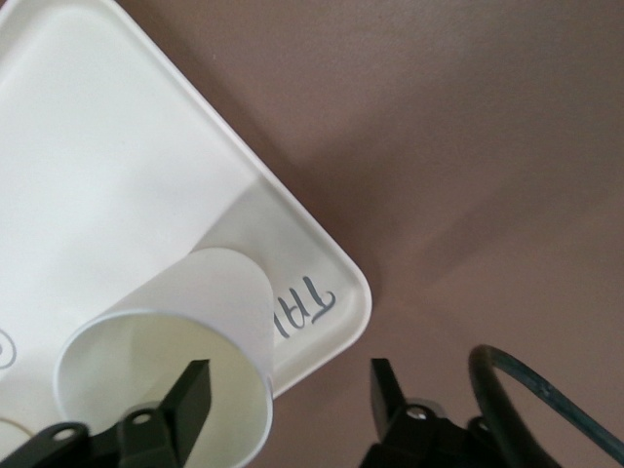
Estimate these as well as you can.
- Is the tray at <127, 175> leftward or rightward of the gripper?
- For the tray at <127, 175>, it's left.
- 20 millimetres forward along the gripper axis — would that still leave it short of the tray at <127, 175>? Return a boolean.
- True
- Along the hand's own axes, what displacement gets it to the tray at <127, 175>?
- Shift 83 millimetres left, 86 millimetres up and 36 millimetres forward.
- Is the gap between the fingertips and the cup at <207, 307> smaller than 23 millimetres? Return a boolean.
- False
